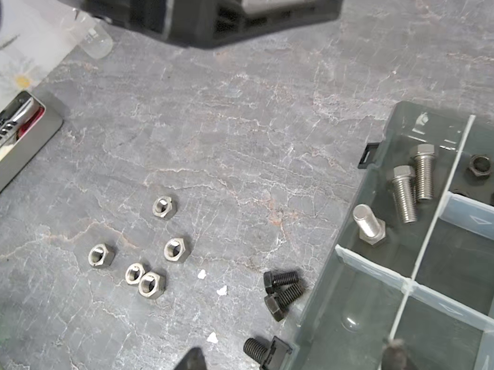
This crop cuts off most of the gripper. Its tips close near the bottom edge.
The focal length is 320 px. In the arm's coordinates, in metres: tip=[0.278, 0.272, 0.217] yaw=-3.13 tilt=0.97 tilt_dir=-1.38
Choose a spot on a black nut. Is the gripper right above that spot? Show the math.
Black nut: at (480, 163)
Spot straight below the gripper: (347, 367)
Gap right in the picture ≈ 0.136 m
Gap up in the picture ≈ 0.160 m
Picture right, in the arm's axes = (cos(yaw), sin(yaw)) = (cos(-3.13), sin(-3.13)) = (-1.000, -0.012)
Picture up, in the arm's axes = (-sin(yaw), cos(yaw)) = (0.012, -1.000)
Move = gap right × picture right + gap up × picture up = 0.136 × (-1.000, -0.012) + 0.160 × (0.012, -1.000) = (-0.134, -0.162) m
Target = tip + move = (0.278, 0.272) + (-0.134, -0.162) = (0.144, 0.110) m
Distance to move = √((-0.134)² + (-0.162)²) = 0.210 m
Lined up (within 0.02 m)? 0.210 ≥ 0.02, so no
